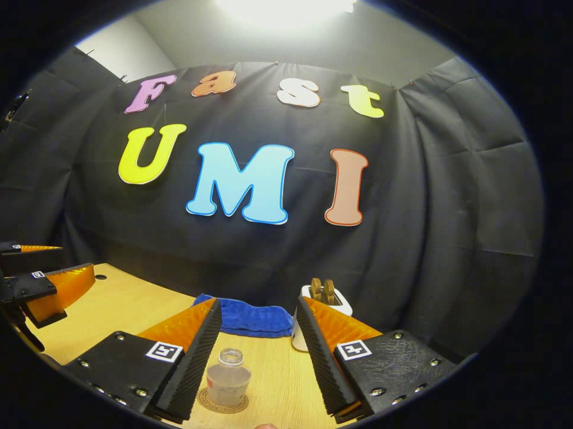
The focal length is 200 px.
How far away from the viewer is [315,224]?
1.840 feet

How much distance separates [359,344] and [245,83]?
95.3 centimetres

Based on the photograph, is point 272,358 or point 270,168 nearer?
point 272,358

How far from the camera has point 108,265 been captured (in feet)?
1.734

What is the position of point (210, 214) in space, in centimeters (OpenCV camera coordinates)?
(-23.4, 0.0, 55.5)

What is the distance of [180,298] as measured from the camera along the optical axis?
0.501 m

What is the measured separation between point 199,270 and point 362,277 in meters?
0.525

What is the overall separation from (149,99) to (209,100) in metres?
0.424

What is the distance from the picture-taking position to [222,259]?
1.789 ft

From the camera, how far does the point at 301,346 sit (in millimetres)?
336

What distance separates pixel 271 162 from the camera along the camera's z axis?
577 millimetres

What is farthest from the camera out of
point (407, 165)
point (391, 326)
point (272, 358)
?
point (407, 165)

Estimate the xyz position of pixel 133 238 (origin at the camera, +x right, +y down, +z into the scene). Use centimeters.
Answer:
(-56.6, 10.1, 53.9)

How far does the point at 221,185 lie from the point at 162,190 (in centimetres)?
22.7

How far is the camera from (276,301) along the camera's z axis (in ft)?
1.766

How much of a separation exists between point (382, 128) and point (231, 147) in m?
0.591

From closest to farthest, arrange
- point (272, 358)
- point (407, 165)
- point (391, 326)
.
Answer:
1. point (272, 358)
2. point (391, 326)
3. point (407, 165)

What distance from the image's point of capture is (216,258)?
1.788ft

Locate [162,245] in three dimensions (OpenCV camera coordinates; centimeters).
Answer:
(-42.3, 12.2, 54.3)

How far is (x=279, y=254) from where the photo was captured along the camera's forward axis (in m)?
0.549

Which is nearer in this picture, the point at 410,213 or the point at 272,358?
the point at 272,358

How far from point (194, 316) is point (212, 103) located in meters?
0.830
